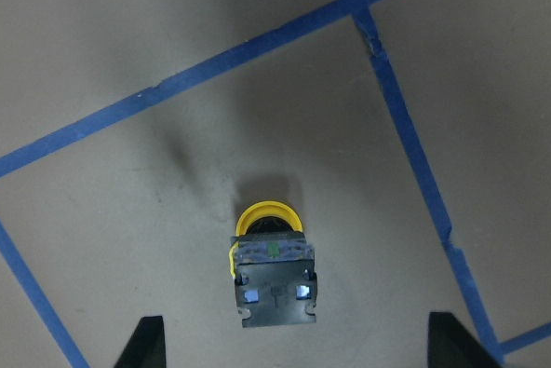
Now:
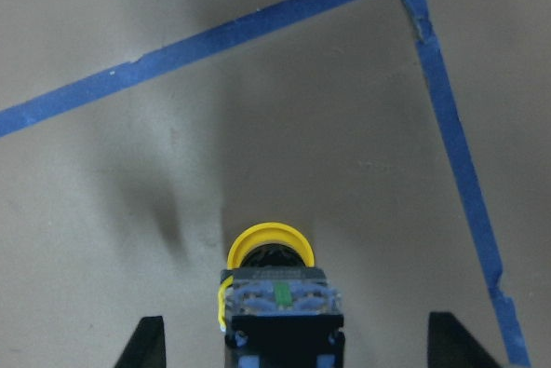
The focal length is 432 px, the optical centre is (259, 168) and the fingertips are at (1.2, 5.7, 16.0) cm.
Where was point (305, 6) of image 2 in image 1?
[282, 36]
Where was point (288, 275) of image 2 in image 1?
[278, 237]
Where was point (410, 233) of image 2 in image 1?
[377, 202]
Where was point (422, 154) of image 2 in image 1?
[381, 141]
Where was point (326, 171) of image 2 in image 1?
[307, 159]
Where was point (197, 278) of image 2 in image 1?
[214, 247]
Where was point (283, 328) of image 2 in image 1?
[273, 270]
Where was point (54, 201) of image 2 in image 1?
[102, 195]
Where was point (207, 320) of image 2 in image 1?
[223, 278]
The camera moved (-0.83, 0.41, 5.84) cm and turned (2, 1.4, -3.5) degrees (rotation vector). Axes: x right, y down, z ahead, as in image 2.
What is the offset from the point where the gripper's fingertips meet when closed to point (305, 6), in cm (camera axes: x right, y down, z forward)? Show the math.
In image 1: (282, 36)
Lens distortion: small
With the camera's turn undone = (282, 36) rotated by (-2, -1.4, 3.5) degrees = (279, 54)
Parallax in y = 54 − 6 = 48 px
Pixels from centre = 54 − 168 = -114 px
Depth = (focal length × move down − pixels from centre × move ahead) / parallax = (432 × 0.41 − (-114) × 5.84) / 48 = (177.12 − (-665.76)) / 48 = 842.88 / 48 = 17.6 cm
Right of the camera = (x − centre x) × depth / focal length = (305 − 259) × 17.6 / 432 = 1.9 cm
Down from the camera = (y − centre y) × depth / focal length = (6 − 168) × 17.6 / 432 = -6.6 cm
From the fingertips = (right, down, depth) − fingertips = (1.9, -6.6, 17.6) − (1.2, 5.7, 16.0) = (0.7, -12.3, 1.6) cm
Would the fingertips close on that exact spot? no
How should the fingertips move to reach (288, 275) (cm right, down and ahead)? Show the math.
In image 1: (278, 237)
Lens distortion: small
With the camera's turn undone = (278, 237) rotated by (-2, -1.4, 3.5) degrees = (263, 253)
Parallax in x = 263 − 288 = -25 px
Pixels from centre = 263 − 259 = 4 px
Depth = (focal length × move right − pixels from centre × move ahead) / parallax = (432 × (-0.83) − 4 × 5.84) / (-25) = (-358.56 − 23.36) / (-25) = -381.92 / (-25) = 15.3 cm
Right of the camera = (x − centre x) × depth / focal length = (288 − 259) × 15.3 / 432 = 1.0 cm
Down from the camera = (y − centre y) × depth / focal length = (275 − 168) × 15.3 / 432 = 3.8 cm
From the fingertips = (right, down, depth) − fingertips = (1.0, 3.8, 15.3) − (1.2, 5.7, 16.0) = (-0.2, -1.9, -0.7) cm
Would the fingertips close on that exact spot? no
